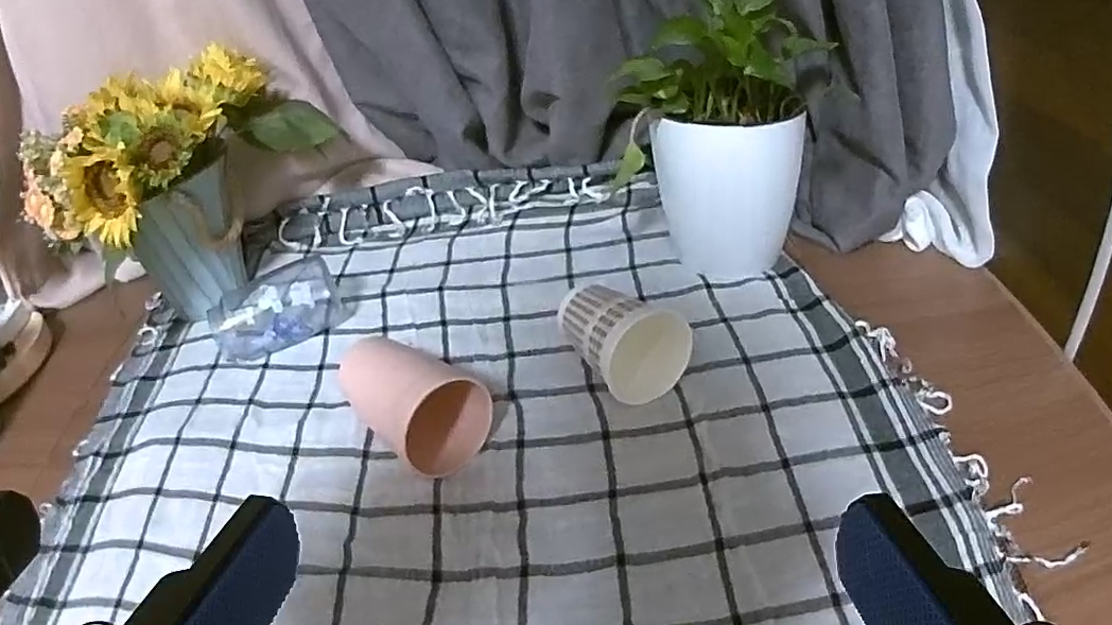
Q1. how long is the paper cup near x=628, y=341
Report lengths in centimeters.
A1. 10 cm

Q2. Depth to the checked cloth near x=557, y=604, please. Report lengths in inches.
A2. 14 in

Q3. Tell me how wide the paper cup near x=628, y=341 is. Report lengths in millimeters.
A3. 66 mm

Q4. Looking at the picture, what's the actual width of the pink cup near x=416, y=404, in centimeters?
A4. 7 cm

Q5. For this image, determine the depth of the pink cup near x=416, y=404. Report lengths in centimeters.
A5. 40 cm

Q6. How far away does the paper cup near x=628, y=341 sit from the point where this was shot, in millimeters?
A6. 448 mm

